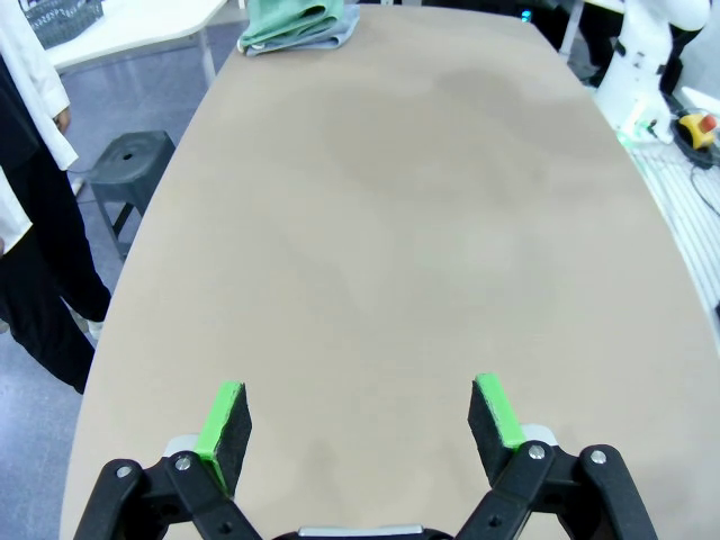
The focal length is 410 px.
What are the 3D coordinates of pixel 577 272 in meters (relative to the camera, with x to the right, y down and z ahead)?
(0.207, -0.004, 0.348)

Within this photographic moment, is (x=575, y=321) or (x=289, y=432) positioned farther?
(x=575, y=321)

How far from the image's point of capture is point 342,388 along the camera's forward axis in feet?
0.95

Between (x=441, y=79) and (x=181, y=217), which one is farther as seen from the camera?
(x=441, y=79)

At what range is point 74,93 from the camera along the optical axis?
2310 millimetres

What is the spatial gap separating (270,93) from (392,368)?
415 millimetres

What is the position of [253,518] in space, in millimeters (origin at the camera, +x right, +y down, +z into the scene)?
(-70, 161, 234)

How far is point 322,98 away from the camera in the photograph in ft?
1.66

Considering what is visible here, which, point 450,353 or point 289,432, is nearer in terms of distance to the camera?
point 289,432

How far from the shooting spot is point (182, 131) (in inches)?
75.52

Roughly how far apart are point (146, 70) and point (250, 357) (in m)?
2.96

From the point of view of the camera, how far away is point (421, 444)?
0.27m

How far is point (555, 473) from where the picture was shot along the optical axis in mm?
86

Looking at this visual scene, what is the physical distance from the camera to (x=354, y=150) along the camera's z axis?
44.0 centimetres

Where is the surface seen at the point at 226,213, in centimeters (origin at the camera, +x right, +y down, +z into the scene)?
(-13.1, -6.4, 38.7)

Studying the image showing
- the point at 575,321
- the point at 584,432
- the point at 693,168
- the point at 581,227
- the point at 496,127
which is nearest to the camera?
the point at 584,432

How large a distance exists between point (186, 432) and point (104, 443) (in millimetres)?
75

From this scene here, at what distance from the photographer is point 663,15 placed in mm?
495

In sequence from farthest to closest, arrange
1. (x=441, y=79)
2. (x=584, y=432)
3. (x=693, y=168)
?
1. (x=693, y=168)
2. (x=441, y=79)
3. (x=584, y=432)

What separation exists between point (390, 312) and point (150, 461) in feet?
0.73

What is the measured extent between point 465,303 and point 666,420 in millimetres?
213

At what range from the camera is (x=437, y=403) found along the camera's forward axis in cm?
28.2
